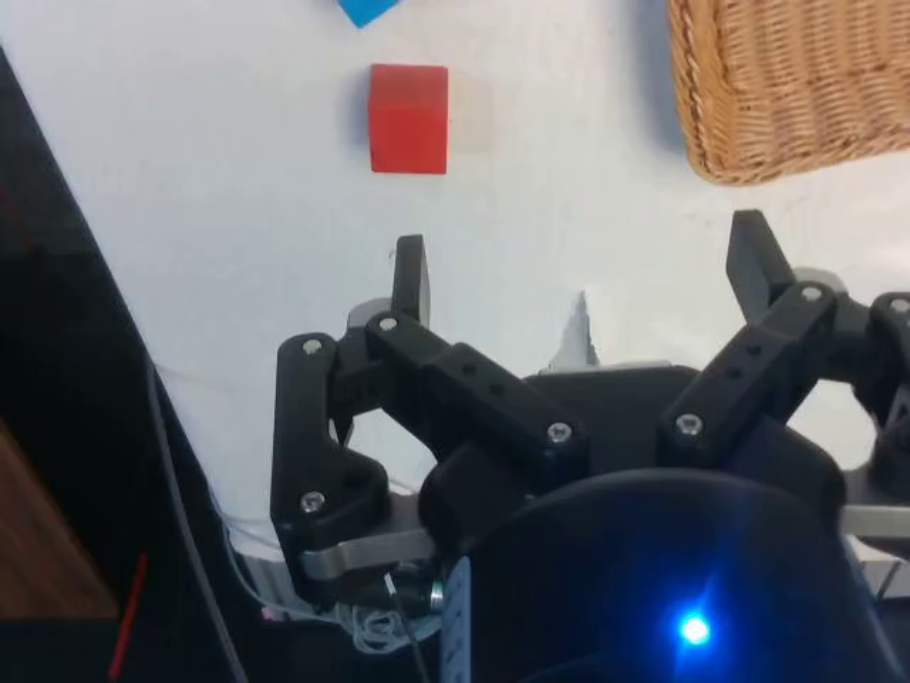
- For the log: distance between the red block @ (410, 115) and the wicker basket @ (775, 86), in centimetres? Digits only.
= 23.4
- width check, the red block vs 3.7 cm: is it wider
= yes
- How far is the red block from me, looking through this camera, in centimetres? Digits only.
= 52.9
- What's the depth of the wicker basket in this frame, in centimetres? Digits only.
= 55.5
